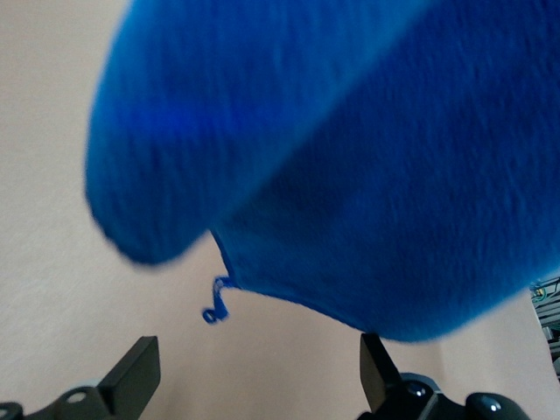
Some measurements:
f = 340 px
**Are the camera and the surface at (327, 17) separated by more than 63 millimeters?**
yep

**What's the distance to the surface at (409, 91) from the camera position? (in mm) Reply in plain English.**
Along the camera's viewing axis, the surface at (409, 91) is 94 millimeters out.

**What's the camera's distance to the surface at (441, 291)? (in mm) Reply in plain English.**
In this image, the depth of the surface at (441, 291) is roughly 128 millimeters.

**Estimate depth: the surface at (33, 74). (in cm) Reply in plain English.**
Along the camera's viewing axis, the surface at (33, 74) is 30.8 centimeters out.

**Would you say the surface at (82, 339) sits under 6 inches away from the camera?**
nope

